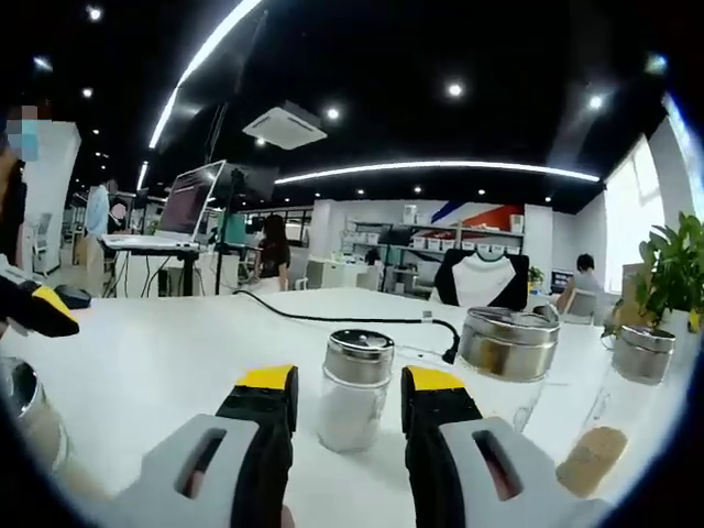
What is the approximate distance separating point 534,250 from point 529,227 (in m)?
0.493

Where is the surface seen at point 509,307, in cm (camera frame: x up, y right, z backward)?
(-17.3, 63.5, -74.9)

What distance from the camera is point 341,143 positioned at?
375.7 centimetres

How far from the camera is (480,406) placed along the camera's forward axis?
0.079 m

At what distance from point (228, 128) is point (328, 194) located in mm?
3317

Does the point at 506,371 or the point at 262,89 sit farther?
the point at 262,89

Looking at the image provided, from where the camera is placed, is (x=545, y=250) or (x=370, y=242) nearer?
(x=545, y=250)

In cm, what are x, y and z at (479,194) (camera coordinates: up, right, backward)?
(156.9, 293.0, -449.9)

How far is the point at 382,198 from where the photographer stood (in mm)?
5624

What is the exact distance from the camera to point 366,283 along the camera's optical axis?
3969 mm

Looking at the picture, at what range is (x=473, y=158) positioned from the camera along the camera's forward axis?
342.9cm

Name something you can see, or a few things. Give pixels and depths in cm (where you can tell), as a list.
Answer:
- wide metal-lidded jar (506, 350): 7.6 cm
- black cable (352, 319)

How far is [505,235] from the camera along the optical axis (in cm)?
395.9

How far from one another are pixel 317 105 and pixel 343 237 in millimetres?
3575

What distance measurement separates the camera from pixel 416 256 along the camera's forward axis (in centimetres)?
516.3

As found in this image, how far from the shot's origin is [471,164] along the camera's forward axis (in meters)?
2.985

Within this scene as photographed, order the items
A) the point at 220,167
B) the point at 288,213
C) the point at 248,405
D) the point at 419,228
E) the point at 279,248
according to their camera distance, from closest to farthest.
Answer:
1. the point at 248,405
2. the point at 220,167
3. the point at 279,248
4. the point at 419,228
5. the point at 288,213

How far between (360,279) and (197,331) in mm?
3573
